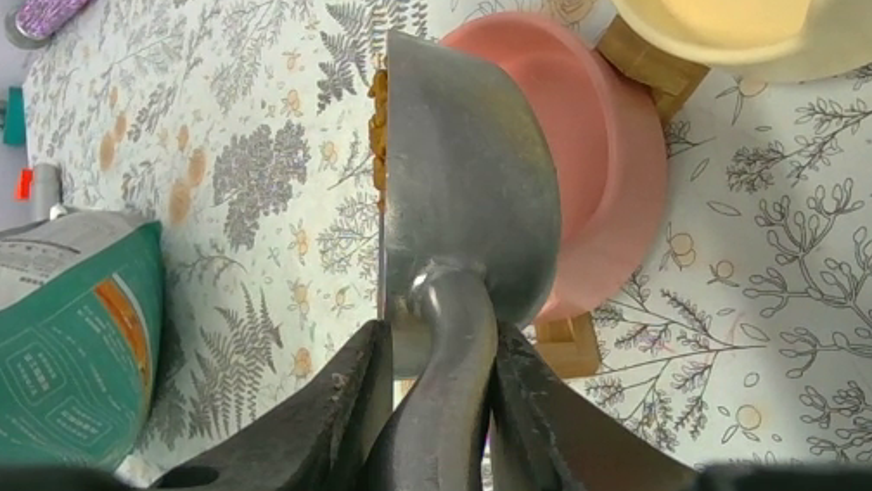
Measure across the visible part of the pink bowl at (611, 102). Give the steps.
Real size ≈ 11.1 cm
Edges: (526, 13), (620, 286)
Apparent size = √((620 − 526)² + (286 − 13)²) = 289 px
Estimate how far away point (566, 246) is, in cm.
25.1
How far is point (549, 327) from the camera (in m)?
0.313
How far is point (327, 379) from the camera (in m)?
0.112
